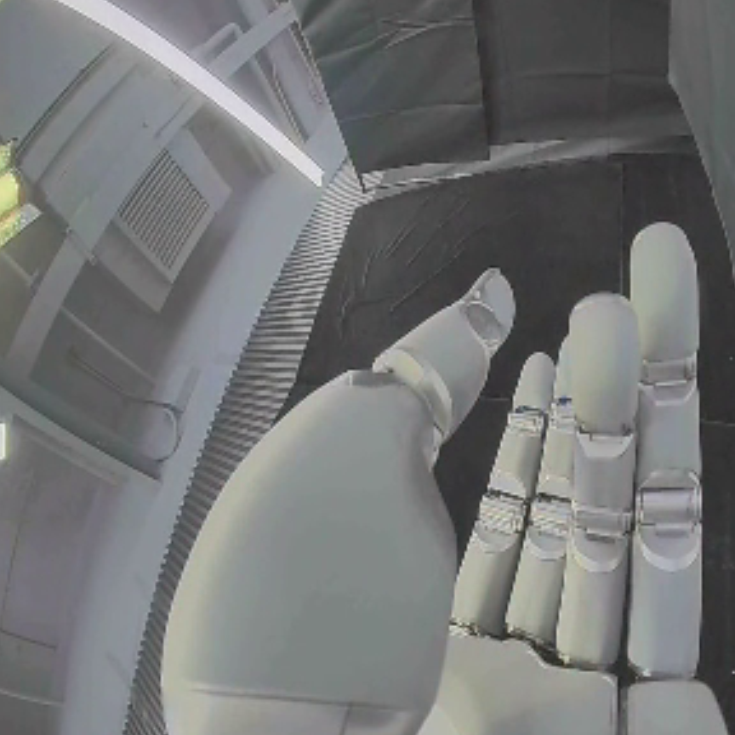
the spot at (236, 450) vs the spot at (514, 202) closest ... The spot at (514, 202)
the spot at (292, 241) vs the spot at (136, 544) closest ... The spot at (136, 544)
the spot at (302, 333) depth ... 1.35 metres
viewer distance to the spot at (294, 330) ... 1.38 metres
